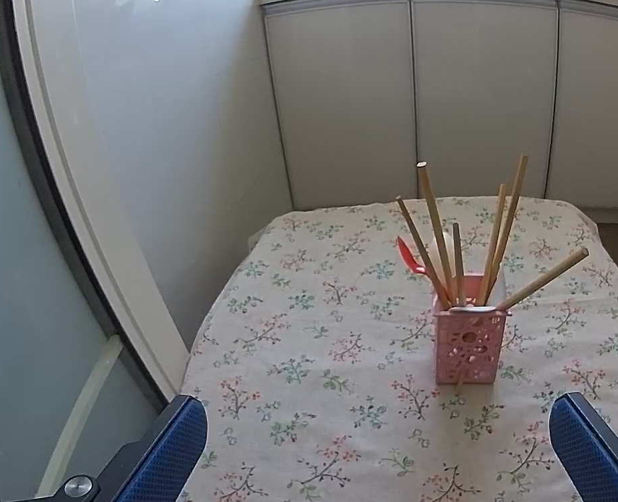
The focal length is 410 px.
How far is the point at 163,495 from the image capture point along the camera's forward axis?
0.085 m

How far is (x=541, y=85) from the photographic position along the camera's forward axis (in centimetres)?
95.1

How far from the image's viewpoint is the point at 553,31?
857 mm

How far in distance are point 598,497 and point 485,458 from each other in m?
0.329

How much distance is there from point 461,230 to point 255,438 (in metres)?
0.476

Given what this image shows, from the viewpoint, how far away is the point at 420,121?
1106 mm

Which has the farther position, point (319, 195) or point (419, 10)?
point (319, 195)

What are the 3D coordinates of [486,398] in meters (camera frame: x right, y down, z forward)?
(0.189, 0.160, 0.397)

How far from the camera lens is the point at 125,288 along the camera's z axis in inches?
15.58

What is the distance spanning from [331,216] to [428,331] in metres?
0.336

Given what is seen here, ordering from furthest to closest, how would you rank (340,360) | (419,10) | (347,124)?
(347,124) > (419,10) > (340,360)

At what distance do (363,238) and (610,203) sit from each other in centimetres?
96.8

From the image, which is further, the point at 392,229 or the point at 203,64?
the point at 203,64

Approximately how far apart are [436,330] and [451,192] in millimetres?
912

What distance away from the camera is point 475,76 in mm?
992

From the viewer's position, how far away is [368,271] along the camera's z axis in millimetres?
625

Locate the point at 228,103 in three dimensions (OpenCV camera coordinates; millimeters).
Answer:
(-192, -337, 899)

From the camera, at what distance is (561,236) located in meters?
0.610

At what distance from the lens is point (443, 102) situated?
1.059 metres

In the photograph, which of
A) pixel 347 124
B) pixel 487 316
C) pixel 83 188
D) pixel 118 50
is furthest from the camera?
pixel 347 124

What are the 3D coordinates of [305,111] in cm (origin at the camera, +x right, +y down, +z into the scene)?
(-1.8, -40.9, 117.2)

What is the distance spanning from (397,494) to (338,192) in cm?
105.0

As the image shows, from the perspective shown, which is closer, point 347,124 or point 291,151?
point 347,124
